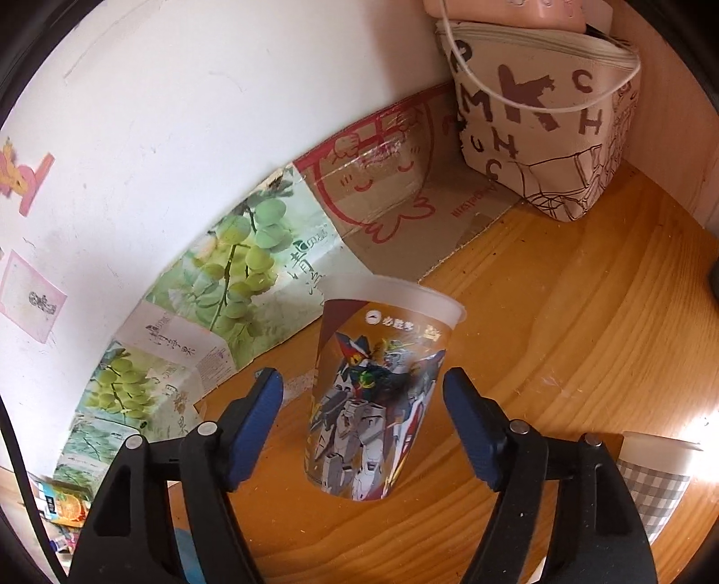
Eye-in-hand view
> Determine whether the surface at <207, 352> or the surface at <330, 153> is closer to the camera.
the surface at <330, 153>
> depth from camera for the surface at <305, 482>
172 millimeters
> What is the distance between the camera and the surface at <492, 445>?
68 millimeters
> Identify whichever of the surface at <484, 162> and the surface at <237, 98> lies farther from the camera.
the surface at <484, 162>
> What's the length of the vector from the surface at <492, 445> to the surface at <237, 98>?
214 millimeters
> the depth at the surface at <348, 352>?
125 millimeters
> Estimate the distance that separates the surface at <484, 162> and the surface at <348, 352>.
228 millimeters
